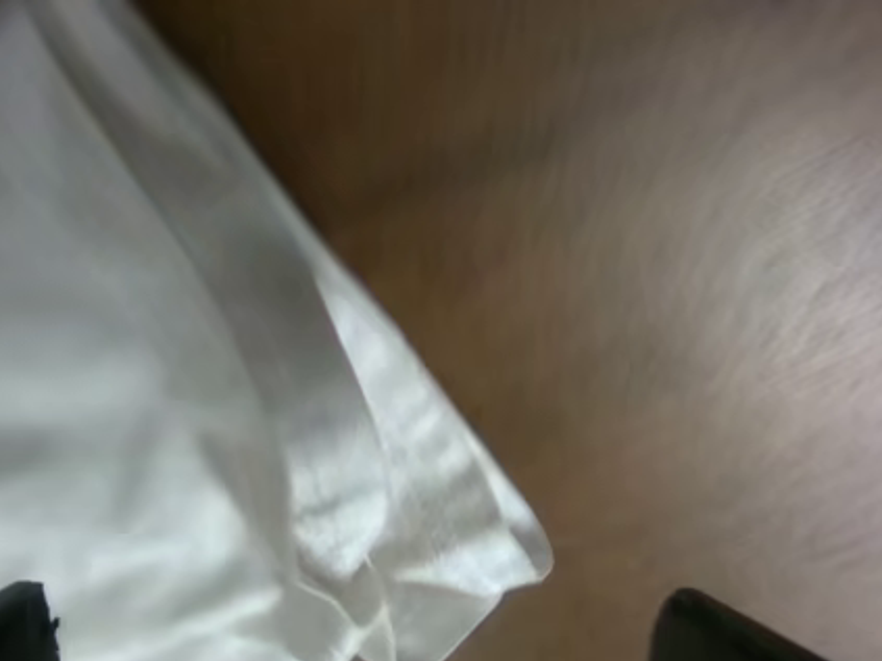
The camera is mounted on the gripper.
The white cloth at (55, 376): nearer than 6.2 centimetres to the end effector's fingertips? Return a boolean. false
